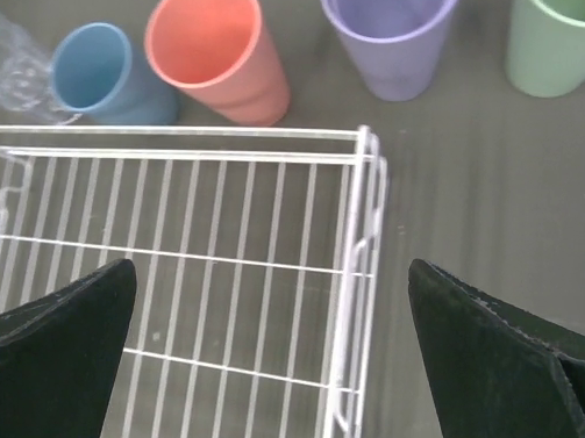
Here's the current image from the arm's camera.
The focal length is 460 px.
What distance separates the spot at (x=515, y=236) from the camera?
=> about 0.356 m
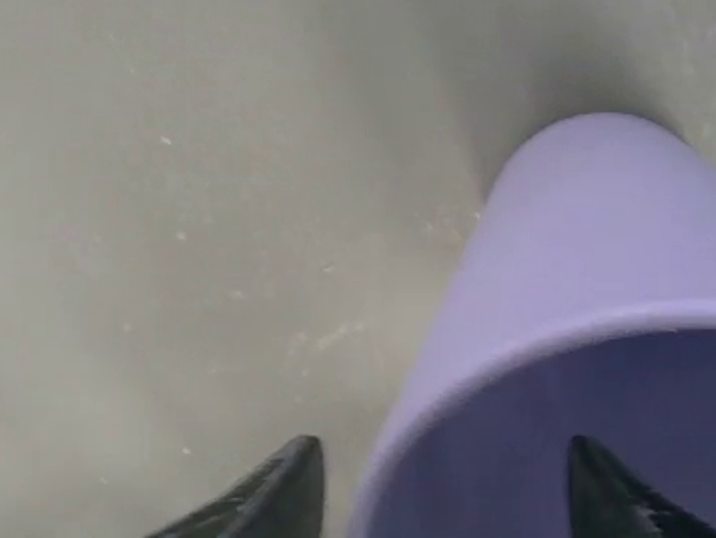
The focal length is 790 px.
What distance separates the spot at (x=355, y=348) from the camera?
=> about 0.238 m
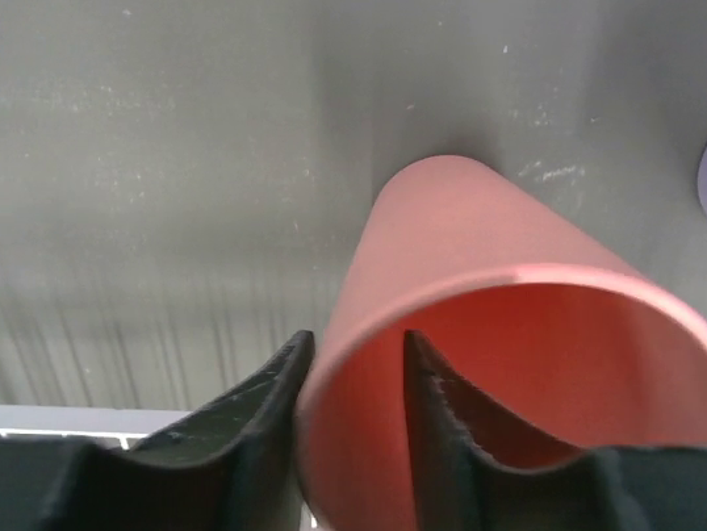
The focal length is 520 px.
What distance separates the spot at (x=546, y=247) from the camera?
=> about 0.094 m
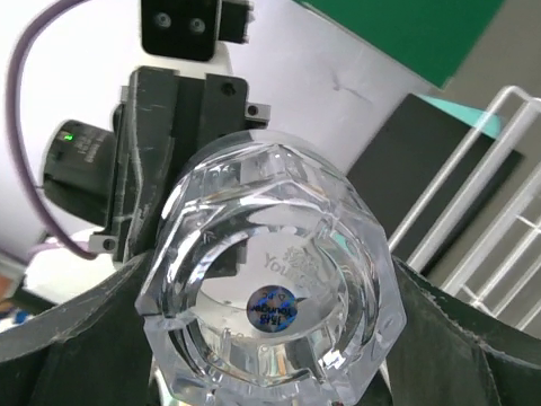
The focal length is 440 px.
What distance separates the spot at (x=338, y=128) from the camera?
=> about 0.797 m
